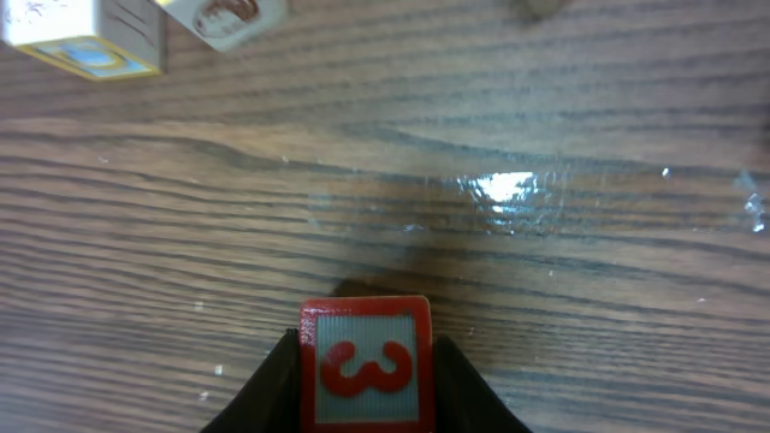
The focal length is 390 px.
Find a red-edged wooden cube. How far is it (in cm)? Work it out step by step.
Position in the image: (365, 334)
Edges: (302, 364), (431, 364)
Apparent span = 431 − 302 = 129 px
Actual span ≈ 2.8 cm
Depth = focal length × actual span / apparent span = 390 × 2.8 / 129 = 8.5 cm
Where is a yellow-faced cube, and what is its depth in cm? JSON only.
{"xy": [94, 36], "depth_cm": 11.3}
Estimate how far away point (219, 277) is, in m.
0.134
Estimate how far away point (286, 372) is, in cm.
7.6
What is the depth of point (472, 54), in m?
0.123
